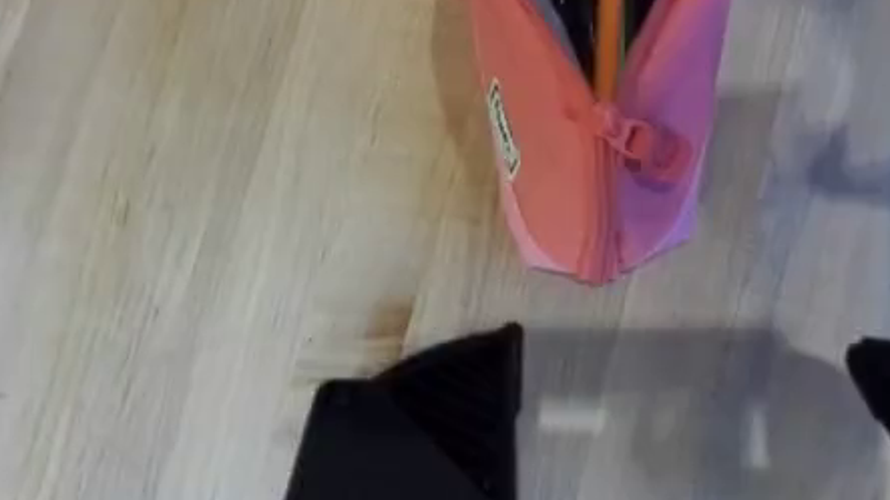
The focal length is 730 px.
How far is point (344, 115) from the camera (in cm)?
34.6
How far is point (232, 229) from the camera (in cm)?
34.3
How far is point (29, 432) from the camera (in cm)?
33.7
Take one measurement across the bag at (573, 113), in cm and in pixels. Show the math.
Actual size ≈ 9.2 cm
Endpoints: (489, 113), (712, 113)
Size in the image = 712 - 489 = 223 px
